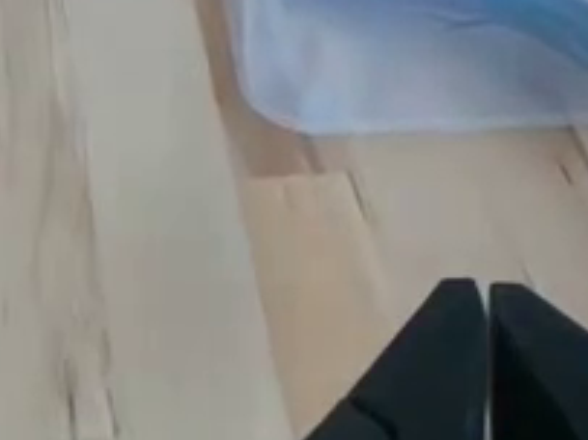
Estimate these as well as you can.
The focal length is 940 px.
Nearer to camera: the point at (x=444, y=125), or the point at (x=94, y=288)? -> point at (x=94, y=288)
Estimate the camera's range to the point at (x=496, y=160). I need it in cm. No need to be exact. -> 32
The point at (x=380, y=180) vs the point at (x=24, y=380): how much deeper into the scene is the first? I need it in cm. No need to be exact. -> 6
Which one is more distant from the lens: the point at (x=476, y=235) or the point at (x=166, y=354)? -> point at (x=476, y=235)
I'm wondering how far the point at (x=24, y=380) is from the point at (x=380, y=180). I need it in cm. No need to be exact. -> 12
